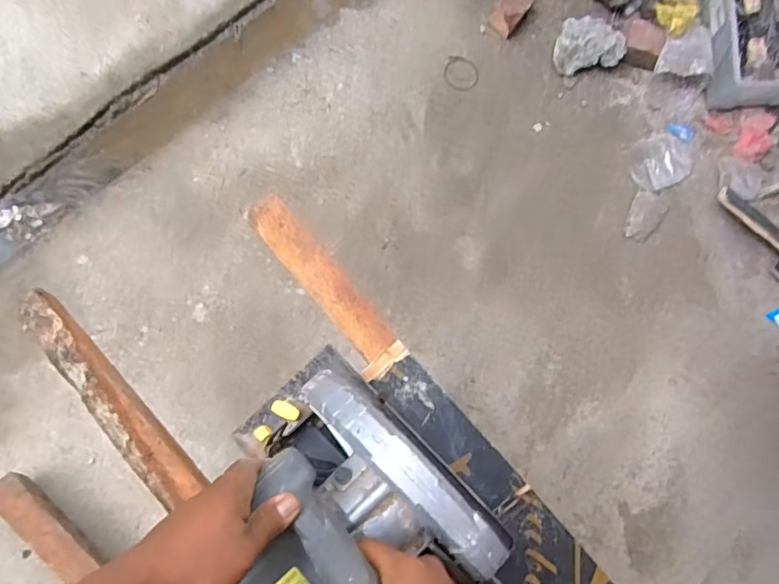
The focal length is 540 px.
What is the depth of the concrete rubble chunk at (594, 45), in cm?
89.9
